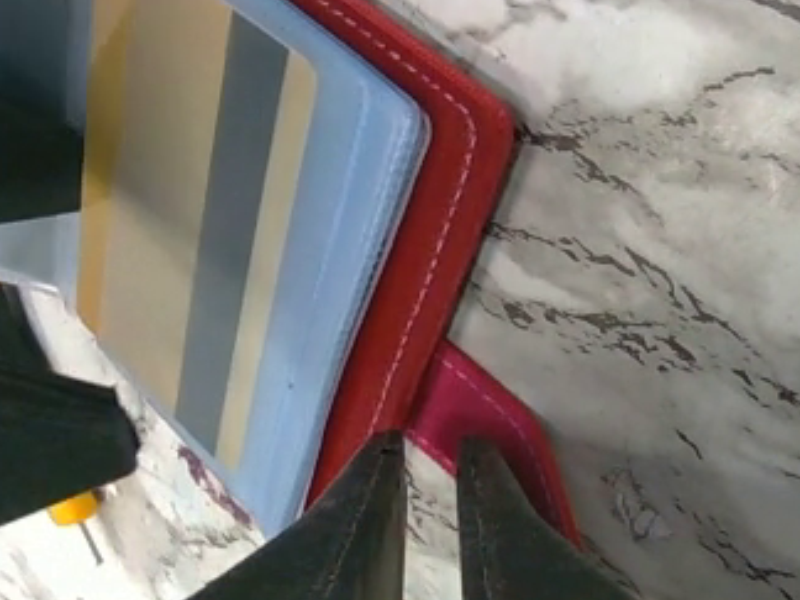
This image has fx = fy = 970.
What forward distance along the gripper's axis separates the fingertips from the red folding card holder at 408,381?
Estimated 10 mm.
